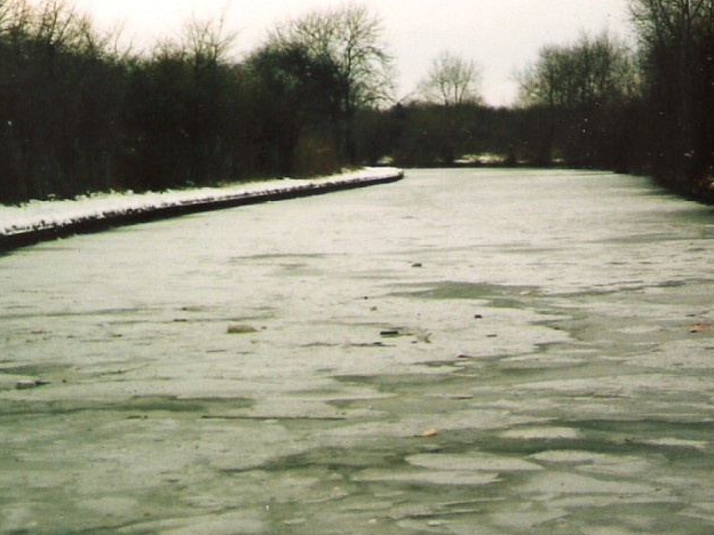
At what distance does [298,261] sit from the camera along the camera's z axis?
17017 mm

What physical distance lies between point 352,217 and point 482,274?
43.6ft

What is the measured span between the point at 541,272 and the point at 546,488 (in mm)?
9672

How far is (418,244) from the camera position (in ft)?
65.6

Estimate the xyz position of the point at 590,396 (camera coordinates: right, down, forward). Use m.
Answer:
(1.27, 0.70, 7.50)

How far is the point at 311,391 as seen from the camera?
781 cm

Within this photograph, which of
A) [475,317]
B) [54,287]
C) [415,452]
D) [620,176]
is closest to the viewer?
[415,452]

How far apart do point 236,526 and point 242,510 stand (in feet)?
0.77

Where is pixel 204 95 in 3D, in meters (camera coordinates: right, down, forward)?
(-4.29, -4.84, 39.35)

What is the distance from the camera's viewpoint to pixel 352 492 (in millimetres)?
5494

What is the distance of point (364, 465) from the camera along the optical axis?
5957mm

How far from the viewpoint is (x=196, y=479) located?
5768mm

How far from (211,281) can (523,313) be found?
4.24 meters

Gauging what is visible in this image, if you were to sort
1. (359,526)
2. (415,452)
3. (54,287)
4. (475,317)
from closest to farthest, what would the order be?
(359,526)
(415,452)
(475,317)
(54,287)

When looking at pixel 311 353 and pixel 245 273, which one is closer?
pixel 311 353

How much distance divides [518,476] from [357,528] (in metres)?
0.99

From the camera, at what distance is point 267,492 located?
553cm

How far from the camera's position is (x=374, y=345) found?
31.3 ft

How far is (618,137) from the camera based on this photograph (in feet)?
239

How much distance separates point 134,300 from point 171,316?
1346mm

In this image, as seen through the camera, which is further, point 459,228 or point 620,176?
point 620,176

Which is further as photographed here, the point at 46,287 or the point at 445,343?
the point at 46,287

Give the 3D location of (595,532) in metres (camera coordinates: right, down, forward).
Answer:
(0.84, 0.93, 4.86)
